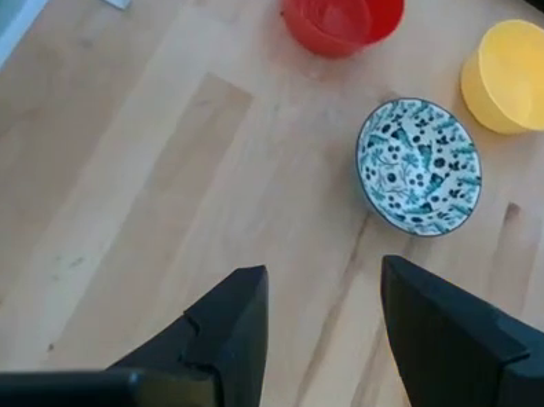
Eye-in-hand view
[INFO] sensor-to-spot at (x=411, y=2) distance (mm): 470
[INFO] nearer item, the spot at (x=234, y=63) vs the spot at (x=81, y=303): spot at (x=81, y=303)
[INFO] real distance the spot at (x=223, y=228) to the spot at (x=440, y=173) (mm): 205
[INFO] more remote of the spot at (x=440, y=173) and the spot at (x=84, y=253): spot at (x=440, y=173)
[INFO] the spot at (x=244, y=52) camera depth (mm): 407
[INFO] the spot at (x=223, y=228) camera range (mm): 373
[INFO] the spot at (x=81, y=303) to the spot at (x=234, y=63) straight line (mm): 238
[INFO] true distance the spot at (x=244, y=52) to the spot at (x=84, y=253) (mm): 222
